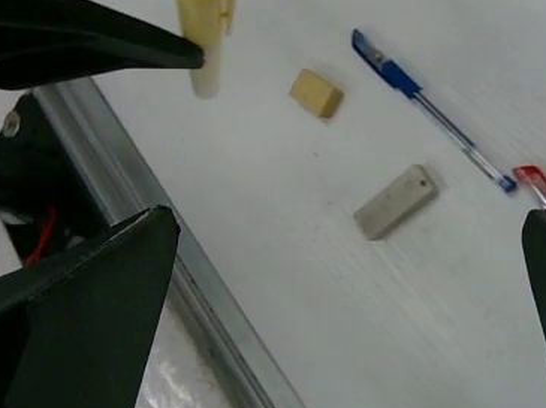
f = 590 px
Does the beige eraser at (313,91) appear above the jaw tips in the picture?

Yes.

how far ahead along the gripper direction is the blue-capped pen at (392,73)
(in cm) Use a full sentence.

Along the tool axis, the blue-capped pen at (392,73) sits beyond the tool tip by 19.4 cm.

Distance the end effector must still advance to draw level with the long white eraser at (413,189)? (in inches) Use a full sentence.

The axial distance from the jaws to the long white eraser at (413,189) is 5.0 in.

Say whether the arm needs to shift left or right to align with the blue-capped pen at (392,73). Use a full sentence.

Relative to my fingers, the blue-capped pen at (392,73) is on my right.

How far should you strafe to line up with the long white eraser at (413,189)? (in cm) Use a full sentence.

The horizontal offset in the image from the tool tip to the long white eraser at (413,189) is 3.9 cm to the right.

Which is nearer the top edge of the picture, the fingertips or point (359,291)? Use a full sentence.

The fingertips are closer to the top edge than point (359,291).

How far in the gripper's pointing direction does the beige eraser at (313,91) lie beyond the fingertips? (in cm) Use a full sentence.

The axial distance from the jaws to the beige eraser at (313,91) is 20.4 cm.

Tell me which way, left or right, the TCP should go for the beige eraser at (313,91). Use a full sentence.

To reach the beige eraser at (313,91), the hand has to go left.

